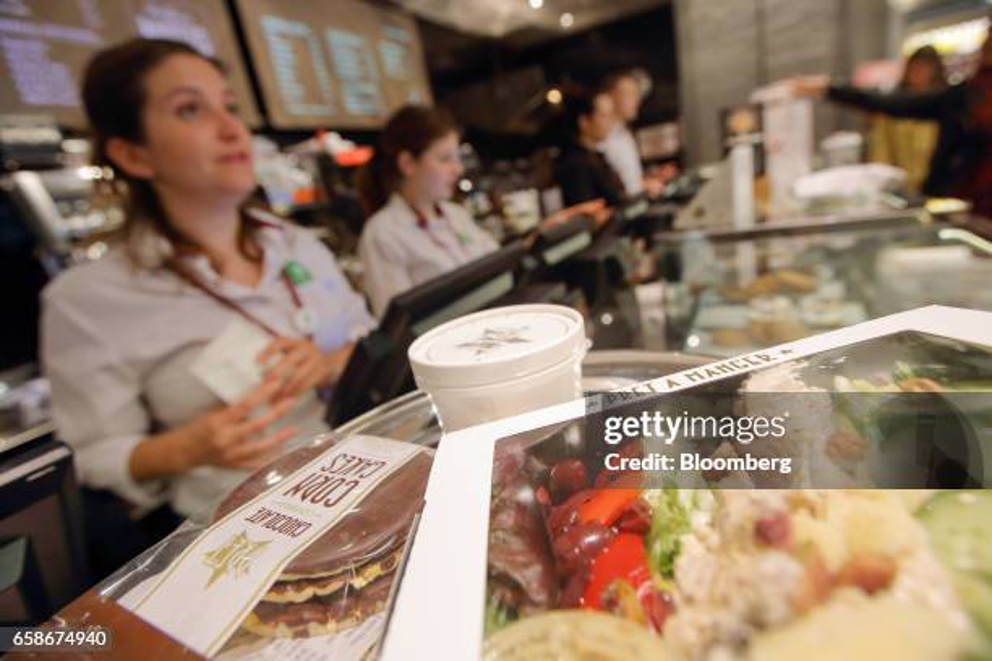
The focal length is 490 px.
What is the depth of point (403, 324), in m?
0.759
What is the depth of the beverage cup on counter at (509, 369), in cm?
51.5
